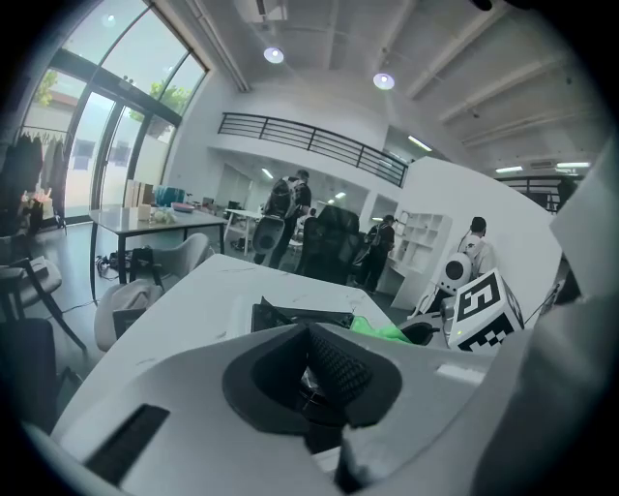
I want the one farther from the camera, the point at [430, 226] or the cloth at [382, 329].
the point at [430, 226]
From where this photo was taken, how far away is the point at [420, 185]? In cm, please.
around 295.6 centimetres
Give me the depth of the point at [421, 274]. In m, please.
around 2.169 metres
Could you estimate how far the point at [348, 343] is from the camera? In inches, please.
around 2.7 inches
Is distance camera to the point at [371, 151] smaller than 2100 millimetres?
no
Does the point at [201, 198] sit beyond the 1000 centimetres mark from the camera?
no
